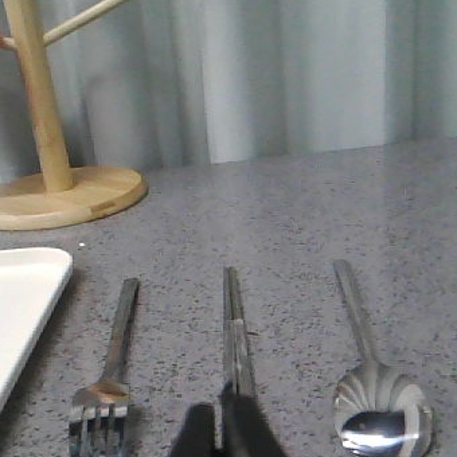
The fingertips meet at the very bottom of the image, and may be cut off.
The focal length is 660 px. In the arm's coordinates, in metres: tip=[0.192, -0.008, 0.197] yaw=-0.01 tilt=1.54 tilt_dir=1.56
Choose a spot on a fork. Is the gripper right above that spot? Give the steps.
Fork: pixel (100, 405)
Spot straight below the gripper: below the picture
Error right in the picture ~ -0.056 m
Error up in the picture ~ 0.128 m
Picture right, in the arm's axes = (cos(yaw), sin(yaw)) = (cos(-0.01), sin(-0.01)) = (1.000, -0.010)
Picture up, in the arm's axes = (-sin(yaw), cos(yaw)) = (0.010, 1.000)
Move = error right * picture right + error up * picture up = -0.056 * (1.000, -0.010) + 0.128 * (0.010, 1.000) = (-0.055, 0.129) m
New position = tip + move = (0.192, -0.008) + (-0.055, 0.129) = (0.137, 0.121) m
Distance to move = sqrt((-0.055)**2 + 0.129**2) = 0.140 m
Lined up (within 0.02 m)? 0.140 >= 0.02, so no
